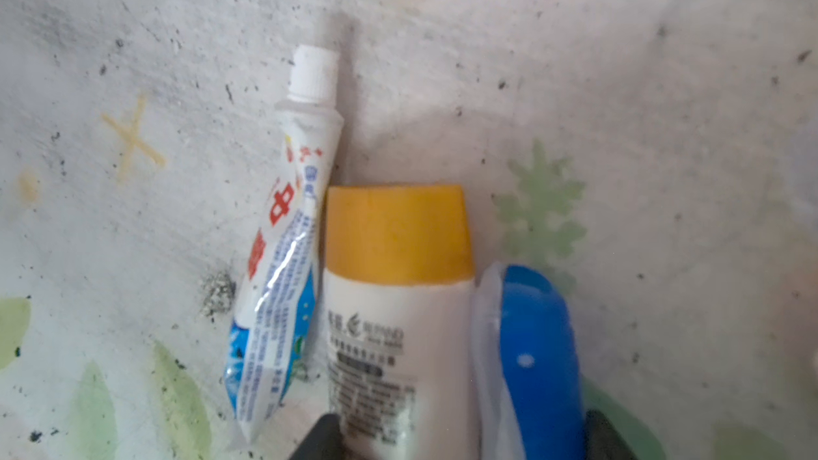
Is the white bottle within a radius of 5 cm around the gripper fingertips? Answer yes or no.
yes
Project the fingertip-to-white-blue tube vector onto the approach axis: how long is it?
3 cm ahead.
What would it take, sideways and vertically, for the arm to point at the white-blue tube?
You'd go 5 cm left and 2 cm up.
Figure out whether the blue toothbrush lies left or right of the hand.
Right, I think.
